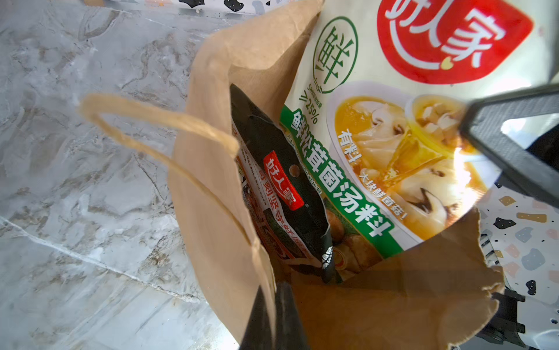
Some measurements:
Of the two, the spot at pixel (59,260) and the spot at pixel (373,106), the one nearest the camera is the spot at pixel (373,106).
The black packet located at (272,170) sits 15.2cm from the camera.
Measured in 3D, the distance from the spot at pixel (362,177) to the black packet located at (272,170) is 6.8cm.
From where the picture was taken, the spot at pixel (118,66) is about 35.4cm away.
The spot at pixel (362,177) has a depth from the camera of 14.5cm.
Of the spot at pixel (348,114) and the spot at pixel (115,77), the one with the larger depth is the spot at pixel (115,77).
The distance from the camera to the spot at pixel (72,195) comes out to 28.8cm.
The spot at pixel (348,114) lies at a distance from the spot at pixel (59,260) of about 39.9cm.
